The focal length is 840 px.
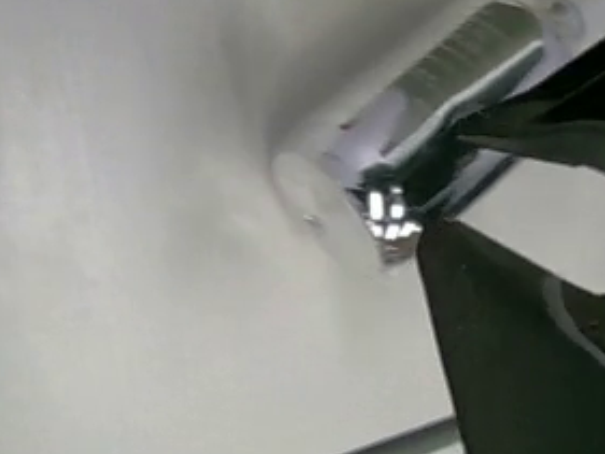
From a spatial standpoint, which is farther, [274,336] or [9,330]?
[274,336]

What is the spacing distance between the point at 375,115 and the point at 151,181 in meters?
0.095

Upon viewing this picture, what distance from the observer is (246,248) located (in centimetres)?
37.0

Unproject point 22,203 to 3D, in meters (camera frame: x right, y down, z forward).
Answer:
(-0.108, -0.009, 0.316)

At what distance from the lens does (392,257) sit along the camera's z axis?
13.46 inches

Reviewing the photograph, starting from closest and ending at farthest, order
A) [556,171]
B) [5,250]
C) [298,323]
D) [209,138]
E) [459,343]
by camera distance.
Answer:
[459,343] → [5,250] → [209,138] → [298,323] → [556,171]

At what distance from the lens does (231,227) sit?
36.5 cm

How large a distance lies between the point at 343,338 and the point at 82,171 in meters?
0.151

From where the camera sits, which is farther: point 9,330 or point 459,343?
point 9,330

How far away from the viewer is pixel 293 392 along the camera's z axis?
0.396 m

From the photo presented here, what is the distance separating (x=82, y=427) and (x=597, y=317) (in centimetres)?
28.0

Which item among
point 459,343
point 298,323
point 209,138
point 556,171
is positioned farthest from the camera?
point 556,171

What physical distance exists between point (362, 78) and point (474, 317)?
9.41 inches

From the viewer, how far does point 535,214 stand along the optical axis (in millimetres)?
456

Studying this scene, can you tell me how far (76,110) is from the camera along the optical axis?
0.321m

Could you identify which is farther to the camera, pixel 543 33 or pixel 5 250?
pixel 543 33

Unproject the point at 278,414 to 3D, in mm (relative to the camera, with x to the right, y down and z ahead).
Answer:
(-12, 84, 394)

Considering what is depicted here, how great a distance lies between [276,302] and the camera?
38.3 centimetres

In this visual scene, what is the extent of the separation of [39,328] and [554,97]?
0.211 meters

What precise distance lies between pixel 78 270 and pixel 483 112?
0.552 ft

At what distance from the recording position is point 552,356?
0.347 ft

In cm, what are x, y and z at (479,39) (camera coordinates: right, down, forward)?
(7.2, -7.7, 34.9)

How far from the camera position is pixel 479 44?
348mm
